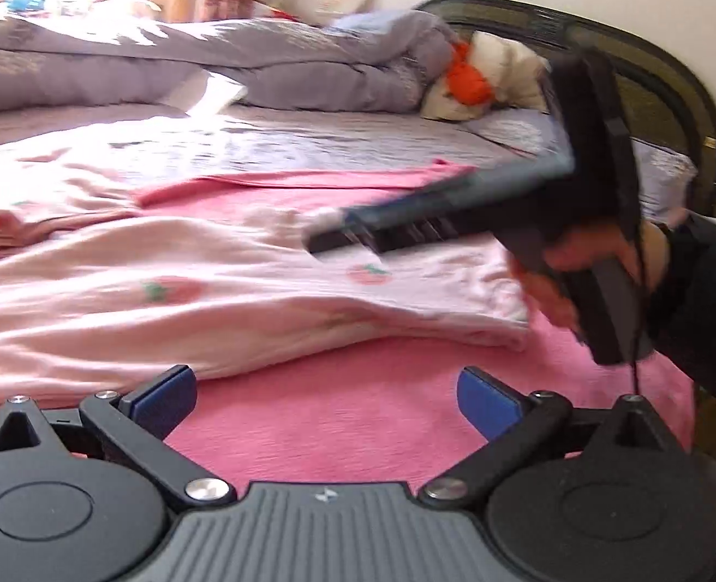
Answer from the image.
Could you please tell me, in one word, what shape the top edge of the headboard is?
Curved
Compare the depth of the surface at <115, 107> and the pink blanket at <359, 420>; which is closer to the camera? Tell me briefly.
The pink blanket at <359, 420> is closer.
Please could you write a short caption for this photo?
A gripper faces pink fabric on a bed as a hand holds a black device nearby.
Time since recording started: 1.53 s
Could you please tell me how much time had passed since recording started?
1.53 s had passed since recording started.
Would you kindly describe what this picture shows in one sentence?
A hand in a dark sleeve holds a blurry black device over a bed with pink fabrics and a greyish-purple comforter, with a dark gripper in the foreground.
